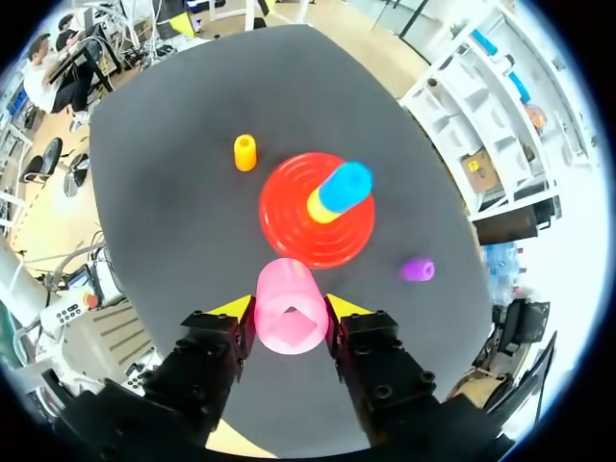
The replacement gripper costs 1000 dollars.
**camera to the pink cylinder located at (289, 320) distance pls**
about 8.3 centimeters

**i need the depth for the spot at (304, 295)**
about 8.1 centimeters

**So how far is the pink cylinder located at (289, 320) from the spot at (318, 111)?**
about 36.3 centimeters

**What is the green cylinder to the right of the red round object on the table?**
The small cylinder to the right of the red round object is purple, not green.

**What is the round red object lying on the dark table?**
It is a red plate or shallow dish.

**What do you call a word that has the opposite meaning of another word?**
A word with the opposite meaning of another is called an antonym.

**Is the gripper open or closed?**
The gripper is partly open, with its fingers on either side of an object.

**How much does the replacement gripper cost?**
The replacement gripper costs 1000 dollars.

